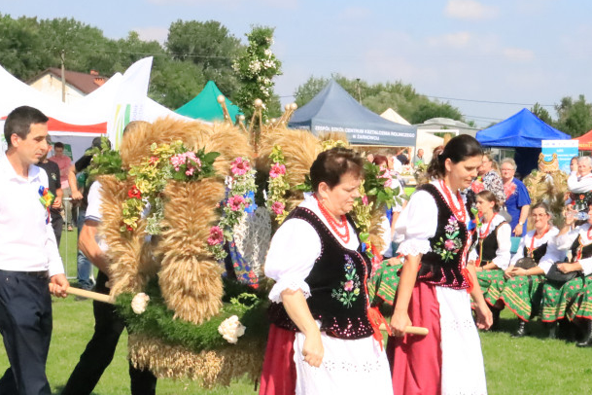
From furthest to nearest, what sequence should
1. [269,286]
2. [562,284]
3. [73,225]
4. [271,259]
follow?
[73,225], [562,284], [269,286], [271,259]

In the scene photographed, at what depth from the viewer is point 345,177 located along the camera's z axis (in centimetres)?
507

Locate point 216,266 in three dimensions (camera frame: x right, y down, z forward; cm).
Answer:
(-46, 40, 560)

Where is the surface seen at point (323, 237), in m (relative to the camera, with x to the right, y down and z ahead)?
(0.14, 0.21, 5.05)

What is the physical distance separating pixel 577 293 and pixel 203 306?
6509 mm

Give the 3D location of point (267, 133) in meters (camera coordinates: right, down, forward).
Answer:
(-0.17, -0.39, 5.96)

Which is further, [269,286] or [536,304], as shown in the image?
[536,304]

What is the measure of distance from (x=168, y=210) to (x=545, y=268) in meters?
6.94

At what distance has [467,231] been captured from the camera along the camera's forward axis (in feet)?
19.9

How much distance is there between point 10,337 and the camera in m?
5.55

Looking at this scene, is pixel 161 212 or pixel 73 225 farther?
pixel 73 225

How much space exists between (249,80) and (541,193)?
1094cm

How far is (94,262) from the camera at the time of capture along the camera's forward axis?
6234 millimetres

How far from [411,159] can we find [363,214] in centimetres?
2688

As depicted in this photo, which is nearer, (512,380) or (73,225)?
(512,380)

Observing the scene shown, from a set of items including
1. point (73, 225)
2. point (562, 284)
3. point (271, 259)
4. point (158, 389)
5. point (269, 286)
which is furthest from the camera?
point (73, 225)

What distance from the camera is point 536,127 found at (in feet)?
87.5

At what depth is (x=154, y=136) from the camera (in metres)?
5.83

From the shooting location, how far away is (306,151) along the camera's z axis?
5.74 metres

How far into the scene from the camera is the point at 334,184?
509 centimetres

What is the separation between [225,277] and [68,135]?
22089mm

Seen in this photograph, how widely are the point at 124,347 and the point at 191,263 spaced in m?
4.77

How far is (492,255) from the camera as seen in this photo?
1213 centimetres
